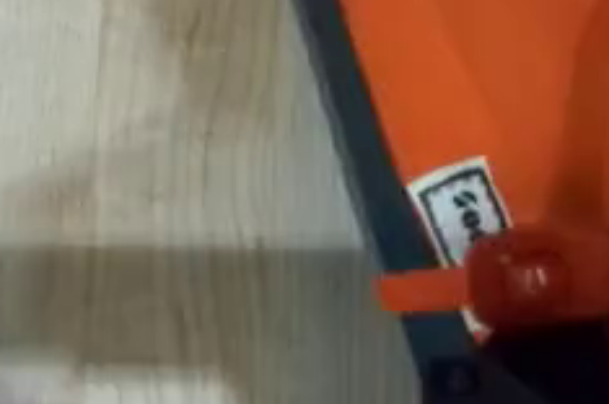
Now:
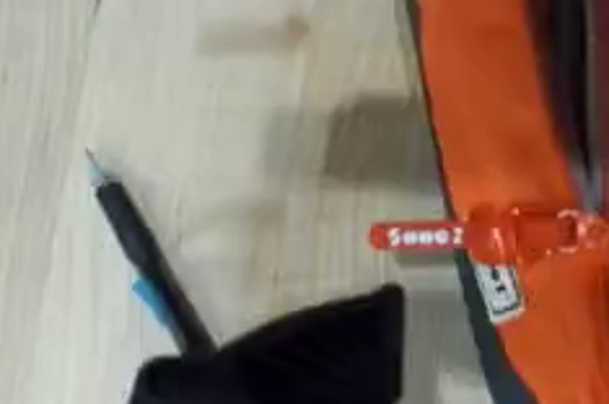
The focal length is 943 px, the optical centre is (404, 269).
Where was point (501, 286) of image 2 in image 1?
moved
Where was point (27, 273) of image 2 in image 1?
out of view
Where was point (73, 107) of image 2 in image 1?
out of view
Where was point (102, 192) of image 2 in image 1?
out of view
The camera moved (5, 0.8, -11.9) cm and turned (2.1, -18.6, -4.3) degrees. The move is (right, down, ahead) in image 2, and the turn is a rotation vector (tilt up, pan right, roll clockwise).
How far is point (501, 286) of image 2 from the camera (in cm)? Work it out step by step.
Same point in image 1: it moved, so can't triangulate
Estimated depth ≈ 29.2 cm
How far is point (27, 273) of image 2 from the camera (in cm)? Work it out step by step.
Same point in image 1: out of view, so can't triangulate
Estimated depth ≈ 38.0 cm
